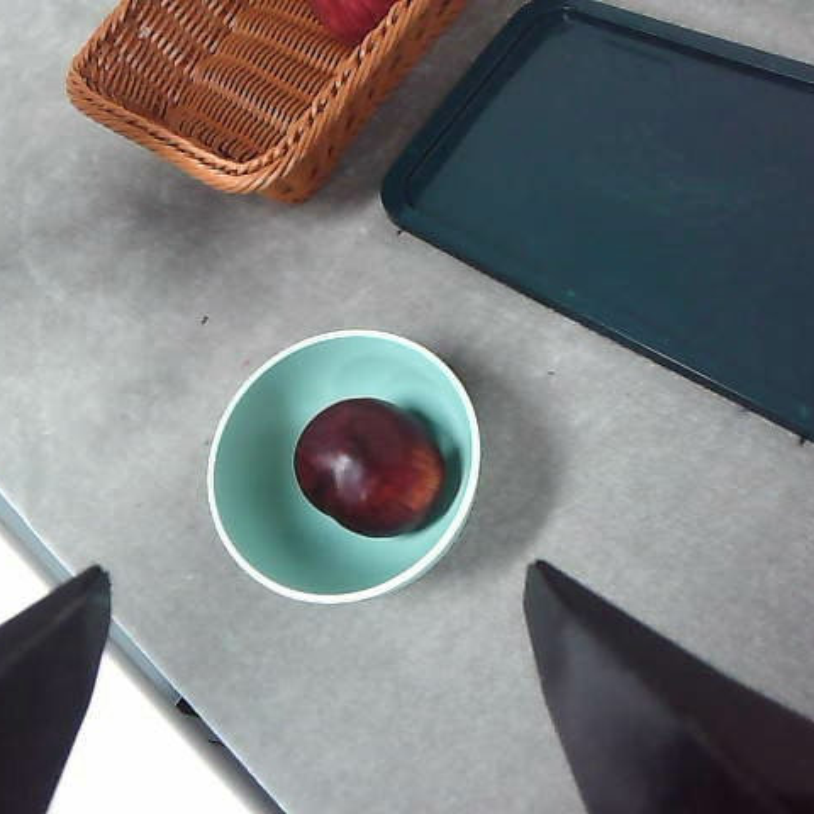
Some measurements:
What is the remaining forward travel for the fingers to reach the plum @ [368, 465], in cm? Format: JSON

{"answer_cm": 17.7}

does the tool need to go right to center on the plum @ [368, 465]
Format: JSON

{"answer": true}

